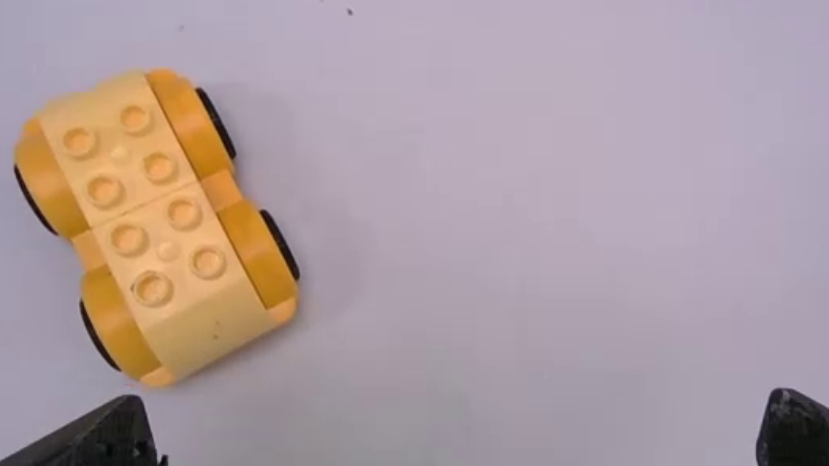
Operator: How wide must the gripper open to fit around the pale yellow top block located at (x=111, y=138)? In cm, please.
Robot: 3.1
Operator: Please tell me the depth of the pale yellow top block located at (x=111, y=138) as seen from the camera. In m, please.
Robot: 0.178
